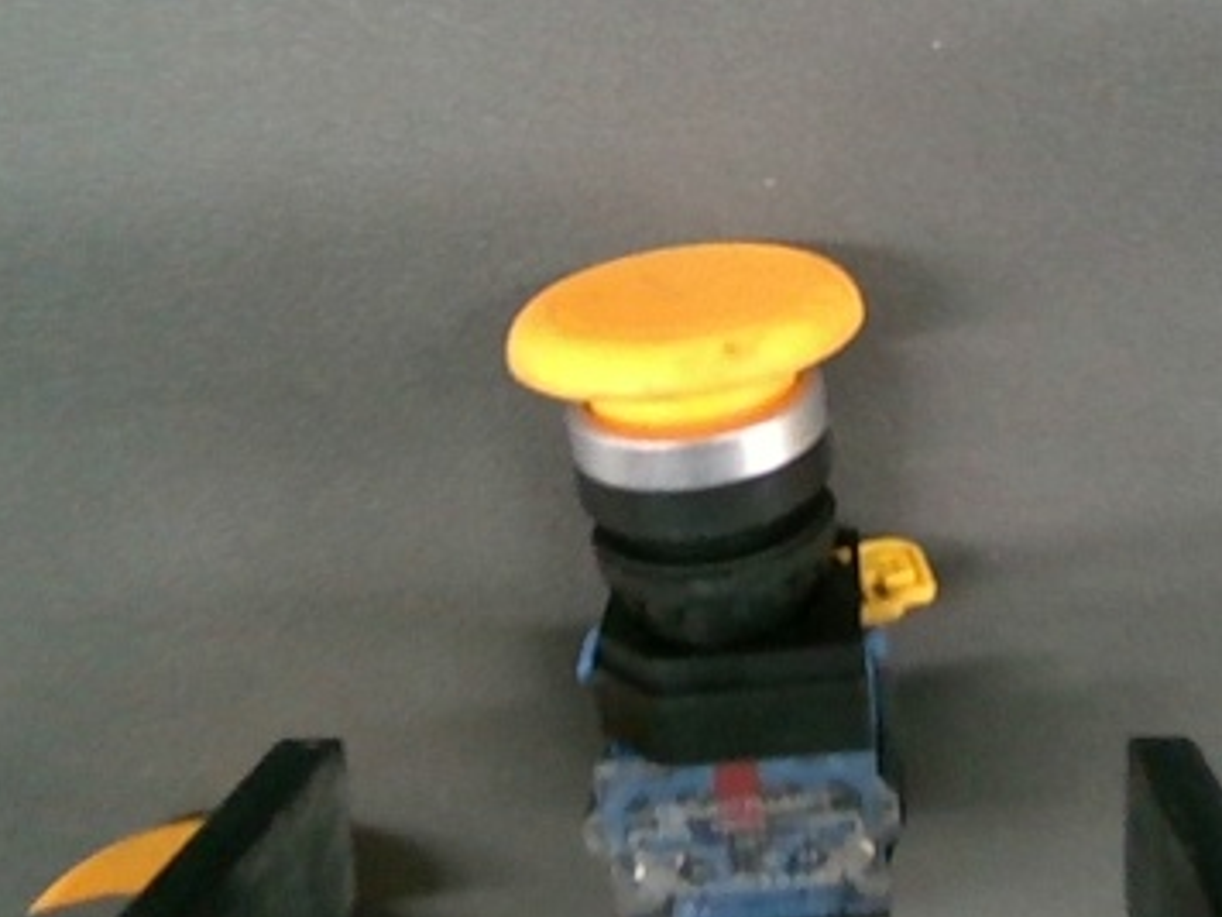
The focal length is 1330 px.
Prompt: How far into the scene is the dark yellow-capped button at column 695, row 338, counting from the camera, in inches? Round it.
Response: about 6 inches

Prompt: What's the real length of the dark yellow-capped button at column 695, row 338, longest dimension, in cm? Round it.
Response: about 4 centimeters

